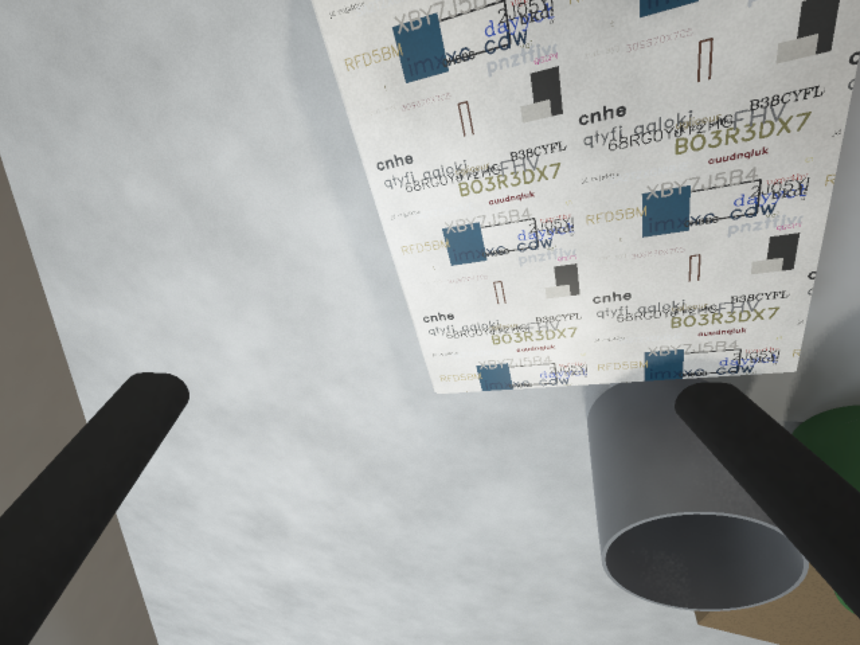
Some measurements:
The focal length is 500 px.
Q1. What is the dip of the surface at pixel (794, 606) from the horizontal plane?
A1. 0 degrees.

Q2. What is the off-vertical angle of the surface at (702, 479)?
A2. 1 degree.

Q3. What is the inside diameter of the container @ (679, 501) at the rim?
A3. 68 millimetres.

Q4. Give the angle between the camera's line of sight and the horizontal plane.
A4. 53 degrees.

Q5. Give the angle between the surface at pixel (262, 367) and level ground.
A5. 0 degrees.

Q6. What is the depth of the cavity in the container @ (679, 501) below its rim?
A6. 70 millimetres.

